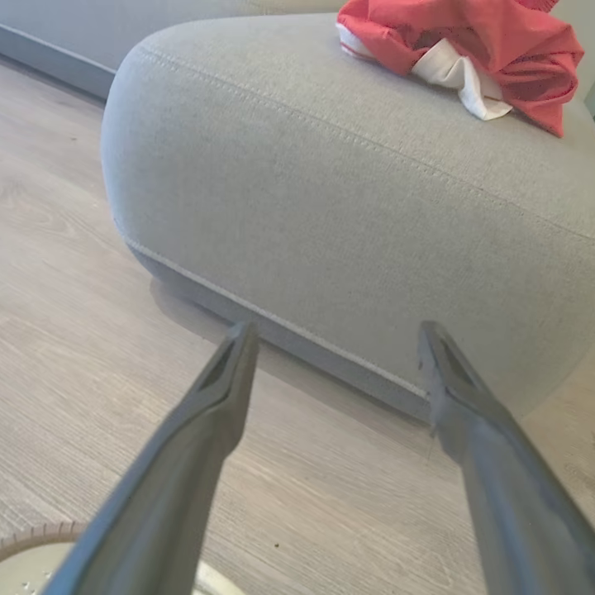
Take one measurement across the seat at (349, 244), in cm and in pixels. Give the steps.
Real size ≈ 33.9 cm
Edges: (308, 363), (407, 79)
Size in the image = √((407 − 308)² + (363 − 79)²) = 301 px
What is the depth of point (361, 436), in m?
0.521
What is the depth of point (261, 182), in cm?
38.4
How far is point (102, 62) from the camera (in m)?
0.885
